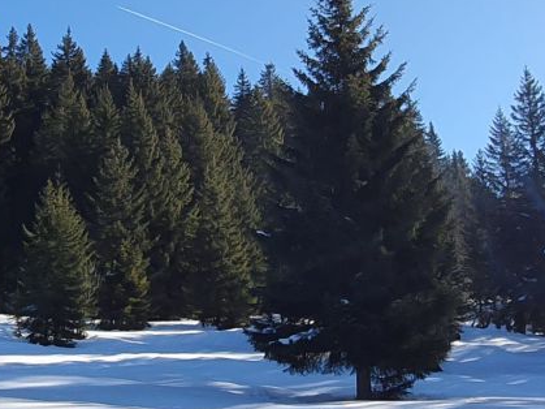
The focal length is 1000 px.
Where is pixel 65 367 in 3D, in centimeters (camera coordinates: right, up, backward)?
(-490, -381, -2294)

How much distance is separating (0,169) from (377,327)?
4071 cm

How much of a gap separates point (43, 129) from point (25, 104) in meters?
8.57

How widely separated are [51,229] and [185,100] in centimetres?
3395

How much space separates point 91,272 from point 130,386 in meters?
18.1

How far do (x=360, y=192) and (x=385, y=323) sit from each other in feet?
8.48

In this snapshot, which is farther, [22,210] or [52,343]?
[22,210]

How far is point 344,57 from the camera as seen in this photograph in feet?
65.8

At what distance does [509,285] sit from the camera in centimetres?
4574

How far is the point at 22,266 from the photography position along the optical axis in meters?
38.6

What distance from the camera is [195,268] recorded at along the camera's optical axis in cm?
4472

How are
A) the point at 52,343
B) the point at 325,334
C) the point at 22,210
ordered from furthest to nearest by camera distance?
the point at 22,210
the point at 52,343
the point at 325,334

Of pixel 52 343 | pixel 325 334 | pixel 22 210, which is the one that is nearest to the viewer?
pixel 325 334

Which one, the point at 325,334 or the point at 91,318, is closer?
the point at 325,334

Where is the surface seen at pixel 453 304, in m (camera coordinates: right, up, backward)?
(3.30, -1.88, -19.24)

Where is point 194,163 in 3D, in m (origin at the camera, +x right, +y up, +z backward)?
(-4.70, 2.32, -56.95)

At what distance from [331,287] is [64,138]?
3891 centimetres

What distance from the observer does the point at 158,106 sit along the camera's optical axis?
202 feet

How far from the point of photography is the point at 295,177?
65.7 feet

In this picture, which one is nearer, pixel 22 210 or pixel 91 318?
pixel 91 318

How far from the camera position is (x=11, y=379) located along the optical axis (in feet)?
62.8

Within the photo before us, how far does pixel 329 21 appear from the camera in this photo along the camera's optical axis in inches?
799

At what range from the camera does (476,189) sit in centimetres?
6127
